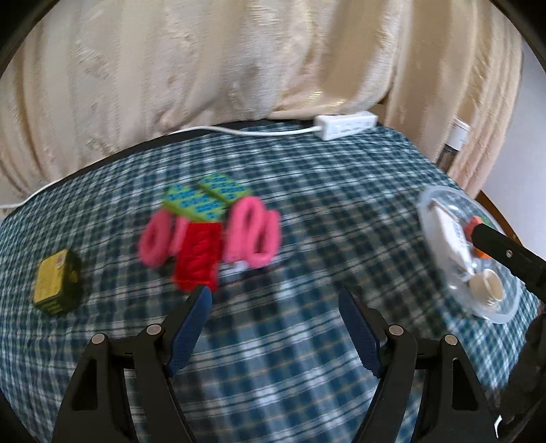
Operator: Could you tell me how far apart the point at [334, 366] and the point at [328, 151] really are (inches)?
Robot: around 12.1 in
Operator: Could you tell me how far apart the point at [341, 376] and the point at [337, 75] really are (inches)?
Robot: around 18.0 in
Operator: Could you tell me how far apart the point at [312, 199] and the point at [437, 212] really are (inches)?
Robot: around 6.2 in
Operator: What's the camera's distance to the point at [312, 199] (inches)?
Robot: around 9.5 in
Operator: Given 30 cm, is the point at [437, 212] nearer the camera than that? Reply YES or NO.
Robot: YES
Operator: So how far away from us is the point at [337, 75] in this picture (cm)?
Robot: around 31.4 cm
